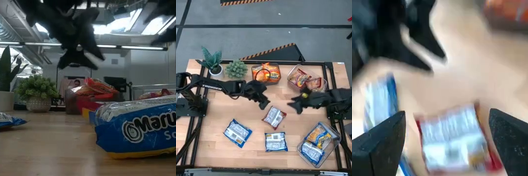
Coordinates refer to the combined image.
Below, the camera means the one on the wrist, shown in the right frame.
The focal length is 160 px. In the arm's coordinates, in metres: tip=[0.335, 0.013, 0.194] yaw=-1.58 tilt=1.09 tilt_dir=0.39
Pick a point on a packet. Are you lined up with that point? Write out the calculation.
Packet: pixel (455, 138)
Where the gripper would land if it went straight down: (519, 162)
Offset right in the picture ≈ -0.082 m
Offset up in the picture ≈ 0.042 m
Picture right, in the arm's axes = (cos(yaw), sin(yaw)) = (cos(-1.58), sin(-1.58)) = (-0.009, -1.000)
Picture up, in the arm's axes = (-sin(yaw), cos(yaw)) = (1.000, -0.009)
Move = offset right × picture right + offset up × picture up = -0.082 × (-0.009, -1.000) + 0.042 × (1.000, -0.009) = (0.043, 0.082) m
Target = tip + move = (0.335, 0.013) + (0.043, 0.082) = (0.378, 0.095) m
Length of the move = √(0.043² + 0.082²) = 0.093 m
Lined up (within 0.02 m)? 0.093 ≥ 0.02, so no
